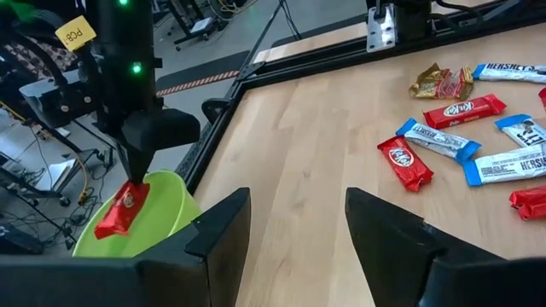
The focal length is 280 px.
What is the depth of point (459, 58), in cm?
43.4
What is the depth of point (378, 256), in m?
0.083
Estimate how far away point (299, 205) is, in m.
0.370
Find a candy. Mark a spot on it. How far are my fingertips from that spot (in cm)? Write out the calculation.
Where the fingertips would meet: pixel (300, 204), depth ≈ 11.0 cm
Candy: pixel (414, 174), depth ≈ 31.8 cm
Ahead = object depth - fingertip depth = 31.8 - 11.0 = 20.8 cm
Right of the fingertips ≈ 15.1 cm
Down from the fingertips ≈ 0.2 cm
Distance = sqrt(ahead^2 + right^2 + down^2) = sqrt(20.8^2 + 15.1^2 + 0.2^2) = 25.7 cm
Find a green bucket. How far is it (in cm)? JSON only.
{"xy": [169, 210], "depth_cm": 37.3}
